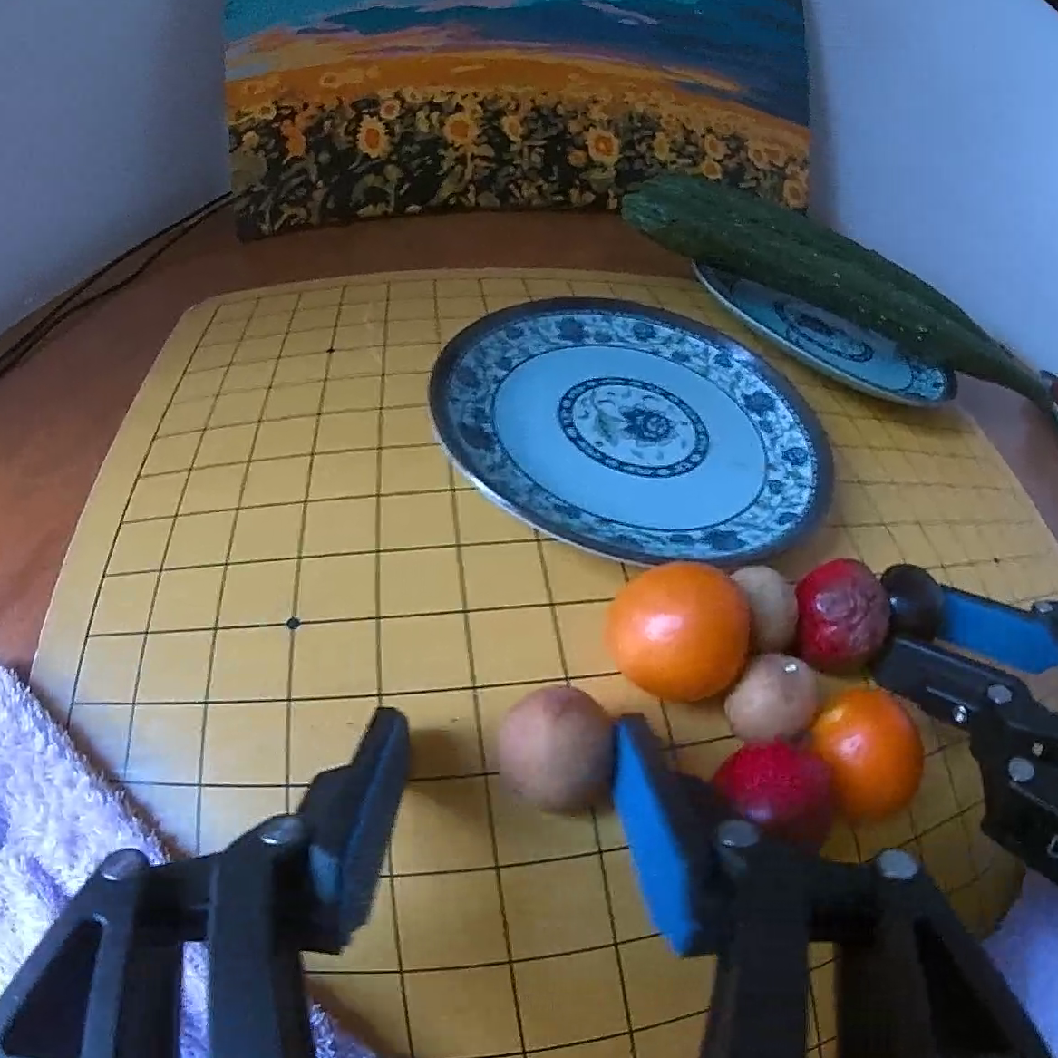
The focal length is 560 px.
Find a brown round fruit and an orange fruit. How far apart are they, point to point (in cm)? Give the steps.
Brown round fruit: at (555, 738), depth ≈ 10.9 cm
Orange fruit: at (675, 632), depth ≈ 11.8 cm
Offset across the image ≈ 3.4 cm
Depth offset = 11.8 − 10.9 = 0.9 cm
Distance = √(offset across the image² + depth offset²) = √(3.4² + 0.9²) = 3.5 cm
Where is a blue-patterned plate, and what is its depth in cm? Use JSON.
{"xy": [626, 431], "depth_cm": 19.0}
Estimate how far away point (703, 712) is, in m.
0.136
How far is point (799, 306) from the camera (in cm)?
27.5
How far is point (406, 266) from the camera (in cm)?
27.6
